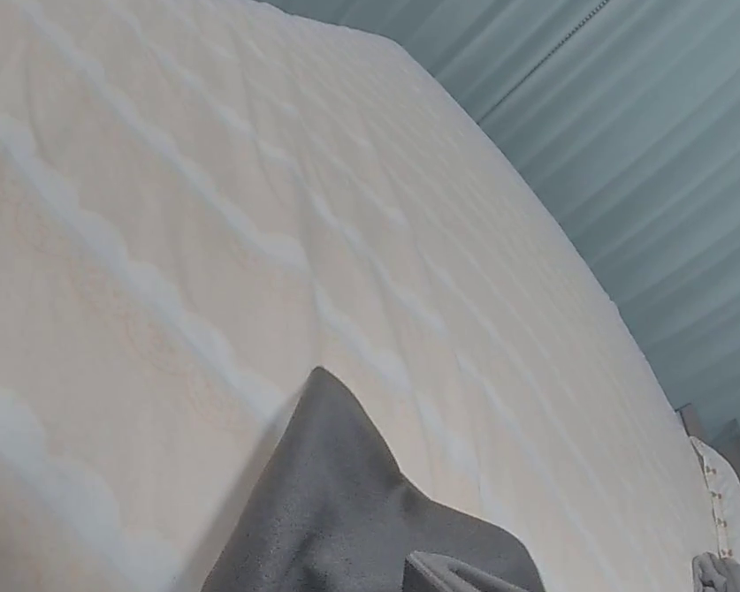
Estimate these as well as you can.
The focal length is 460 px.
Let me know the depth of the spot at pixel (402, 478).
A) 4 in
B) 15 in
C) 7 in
C
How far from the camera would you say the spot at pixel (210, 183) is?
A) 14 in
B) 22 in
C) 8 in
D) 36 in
C
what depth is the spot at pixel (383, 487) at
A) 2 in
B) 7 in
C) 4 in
B
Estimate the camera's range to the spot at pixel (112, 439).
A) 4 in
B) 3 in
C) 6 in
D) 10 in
A
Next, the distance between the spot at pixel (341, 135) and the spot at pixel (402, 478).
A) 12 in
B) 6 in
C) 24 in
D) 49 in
A
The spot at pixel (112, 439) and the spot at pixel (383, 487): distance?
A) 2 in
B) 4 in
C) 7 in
B
